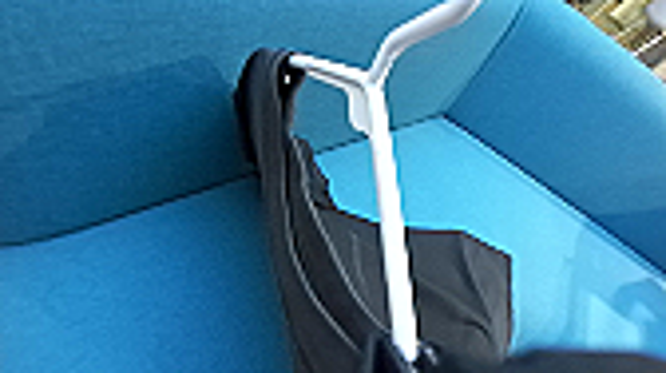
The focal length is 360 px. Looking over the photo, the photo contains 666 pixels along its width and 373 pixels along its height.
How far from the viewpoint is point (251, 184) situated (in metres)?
0.57

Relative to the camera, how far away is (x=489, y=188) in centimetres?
85.5

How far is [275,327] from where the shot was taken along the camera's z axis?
0.46m

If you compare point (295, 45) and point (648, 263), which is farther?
point (648, 263)

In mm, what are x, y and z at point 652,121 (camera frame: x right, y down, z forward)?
(751, -175, 819)

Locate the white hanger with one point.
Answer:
[390,212]

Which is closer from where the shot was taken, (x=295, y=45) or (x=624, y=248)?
(x=295, y=45)

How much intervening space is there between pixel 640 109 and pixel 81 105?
1.07 metres

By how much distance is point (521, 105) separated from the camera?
88.2 cm

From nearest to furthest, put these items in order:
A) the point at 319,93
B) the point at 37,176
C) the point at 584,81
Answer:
the point at 37,176, the point at 319,93, the point at 584,81

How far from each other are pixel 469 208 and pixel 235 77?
586 mm

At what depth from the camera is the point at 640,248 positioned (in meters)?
0.99

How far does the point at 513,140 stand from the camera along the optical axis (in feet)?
3.07

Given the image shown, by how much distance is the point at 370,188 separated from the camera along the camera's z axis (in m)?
0.68

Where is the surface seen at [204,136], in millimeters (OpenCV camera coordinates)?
(-154, -74, 439)

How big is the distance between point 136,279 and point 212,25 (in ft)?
0.99

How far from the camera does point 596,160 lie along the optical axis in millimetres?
898

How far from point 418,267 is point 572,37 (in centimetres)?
63.4
